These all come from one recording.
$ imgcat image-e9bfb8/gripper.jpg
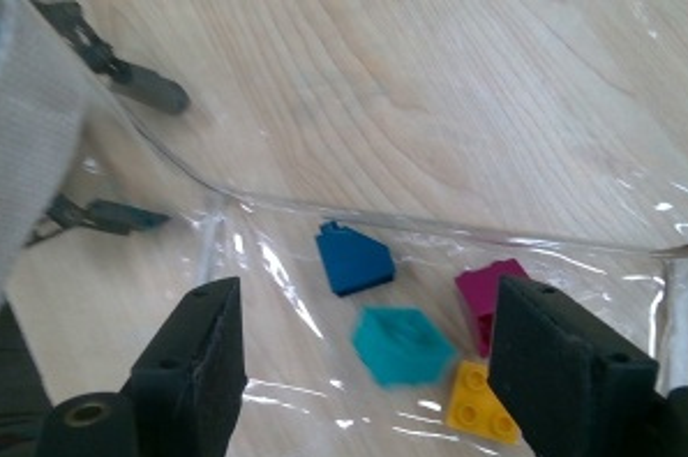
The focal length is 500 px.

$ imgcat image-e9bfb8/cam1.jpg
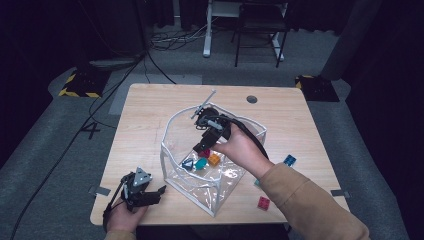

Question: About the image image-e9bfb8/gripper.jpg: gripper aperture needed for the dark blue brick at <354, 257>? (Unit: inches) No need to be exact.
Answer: 1 inch.

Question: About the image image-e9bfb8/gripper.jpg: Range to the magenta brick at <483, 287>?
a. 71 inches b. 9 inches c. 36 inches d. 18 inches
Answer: b

